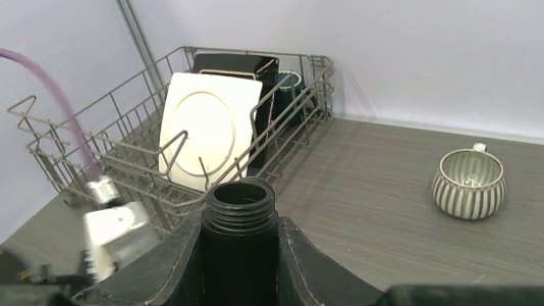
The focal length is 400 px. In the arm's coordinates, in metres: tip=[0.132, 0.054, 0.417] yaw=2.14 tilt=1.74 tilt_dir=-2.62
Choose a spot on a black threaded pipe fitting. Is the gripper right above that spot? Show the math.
Black threaded pipe fitting: at (239, 260)
Going straight down, the gripper lands: below the picture
Offset right in the picture ~ 0.006 m
Offset up in the picture ~ -0.028 m (measured in the arm's xy plane; from this camera angle, the point appears above the landing spot)
Picture right, in the arm's axes = (cos(yaw), sin(yaw)) = (cos(2.14), sin(2.14)) = (-0.539, 0.842)
Picture up, in the arm's axes = (-sin(yaw), cos(yaw)) = (-0.842, -0.539)
Move = offset right * picture right + offset up * picture up = 0.006 * (-0.539, 0.842) + (-0.028) * (-0.842, -0.539) = (0.020, 0.020) m
Goal = tip + move = (0.132, 0.054) + (0.020, 0.020) = (0.152, 0.074) m
Distance to move = sqrt(0.020**2 + 0.020**2) = 0.028 m
Lined up (within 0.02 m)? 0.028 >= 0.02, so no
